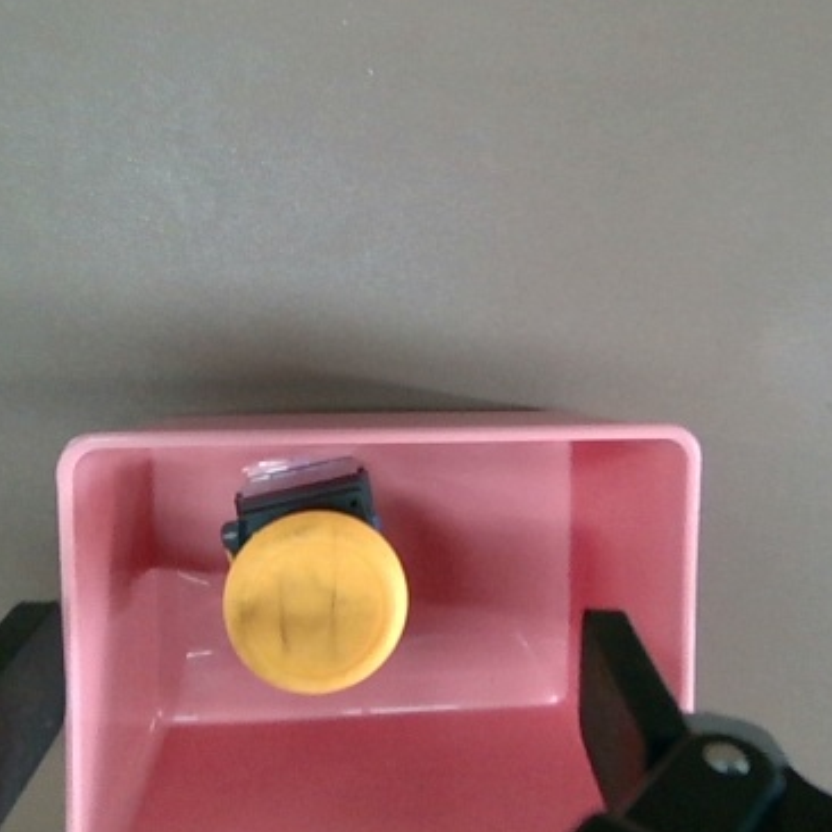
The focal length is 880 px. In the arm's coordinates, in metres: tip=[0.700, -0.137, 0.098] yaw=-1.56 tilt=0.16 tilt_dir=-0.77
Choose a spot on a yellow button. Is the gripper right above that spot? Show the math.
Yellow button: at (314, 585)
Going straight down, the gripper lands at: (324, 596)
Offset right in the image ≈ -0.002 m
Offset up in the image ≈ 0.003 m
Image right, in the arm's axes = (cos(yaw), sin(yaw)) = (cos(-1.56), sin(-1.56)) = (0.011, -1.000)
Image up, in the arm's axes = (-sin(yaw), cos(yaw)) = (1.000, 0.011)
Move = offset right * image right + offset up * image up = -0.002 * (0.011, -1.000) + 0.003 * (1.000, 0.011) = (0.003, 0.002) m
New position = tip + move = (0.700, -0.137) + (0.003, 0.002) = (0.703, -0.135) m
Distance to move = sqrt(0.003^2 + 0.002^2) = 0.004 m
Lined up (within 0.02 m)? 0.004 < 0.02, so yes
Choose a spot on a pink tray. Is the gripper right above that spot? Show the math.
Pink tray: at (526, 521)
Going straight down, the gripper lands at: (324, 596)
Offset right in the image ≈ 0.066 m
Offset up in the image ≈ -0.006 m (measured parallel to the ground, though from here the point appears above the landing spot)
Image right, in the arm's axes = (cos(yaw), sin(yaw)) = (cos(-1.56), sin(-1.56)) = (0.011, -1.000)
Image up, in the arm's axes = (-sin(yaw), cos(yaw)) = (1.000, 0.011)
Move = offset right * image right + offset up * image up = 0.066 * (0.011, -1.000) + (-0.006) * (1.000, 0.011) = (-0.005, -0.066) m
New position = tip + move = (0.700, -0.137) + (-0.005, -0.066) = (0.695, -0.203) m
Distance to move = sqrt((-0.005)^2 + (-0.066)^2) = 0.066 m
Lined up (within 0.02 m)? 0.066 >= 0.02, so no
